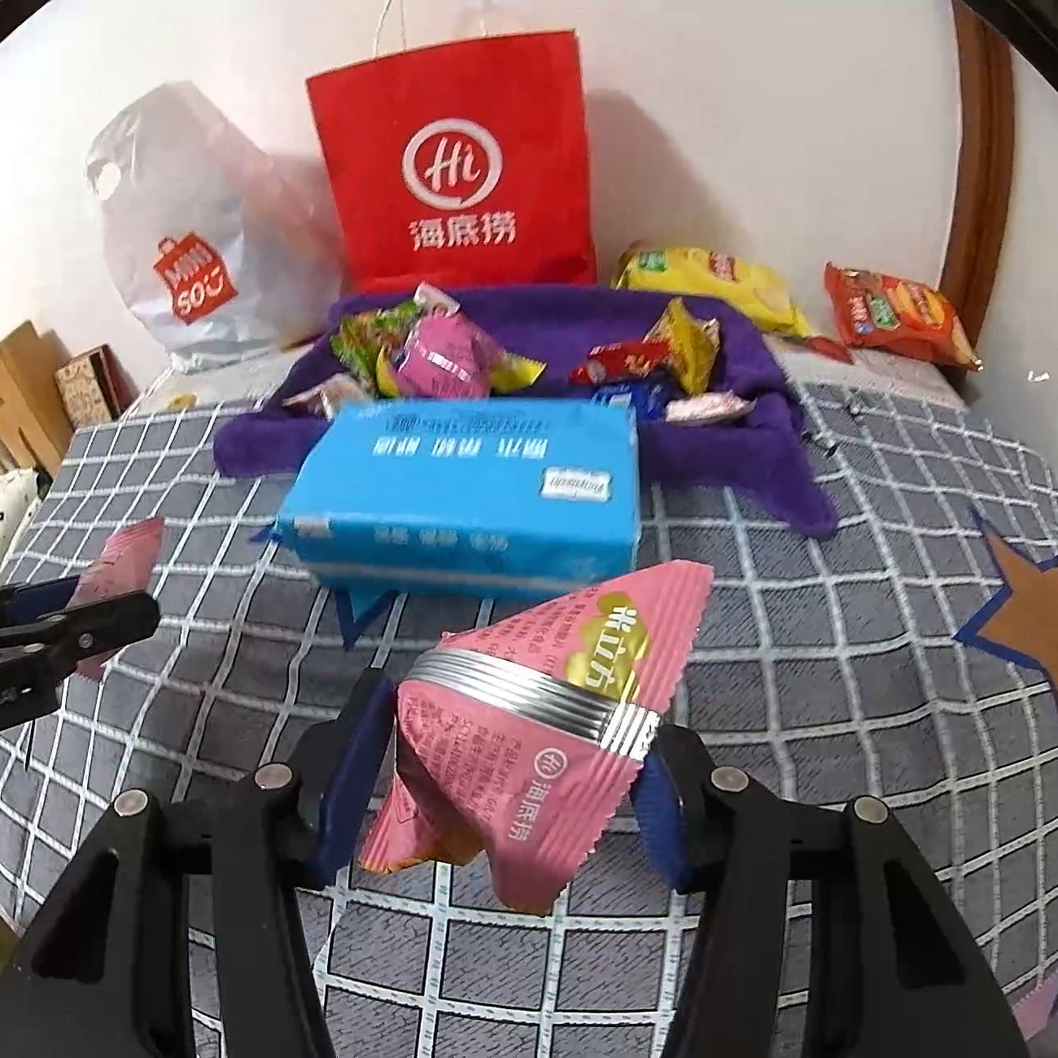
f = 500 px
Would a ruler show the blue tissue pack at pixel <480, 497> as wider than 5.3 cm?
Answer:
yep
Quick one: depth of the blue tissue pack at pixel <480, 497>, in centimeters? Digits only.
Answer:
19.7
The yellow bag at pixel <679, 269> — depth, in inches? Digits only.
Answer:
15.2
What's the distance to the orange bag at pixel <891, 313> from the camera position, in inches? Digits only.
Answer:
13.9
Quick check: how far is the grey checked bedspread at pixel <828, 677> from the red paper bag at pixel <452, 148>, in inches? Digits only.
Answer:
17.7
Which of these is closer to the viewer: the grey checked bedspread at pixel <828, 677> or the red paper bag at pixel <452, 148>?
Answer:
grey checked bedspread
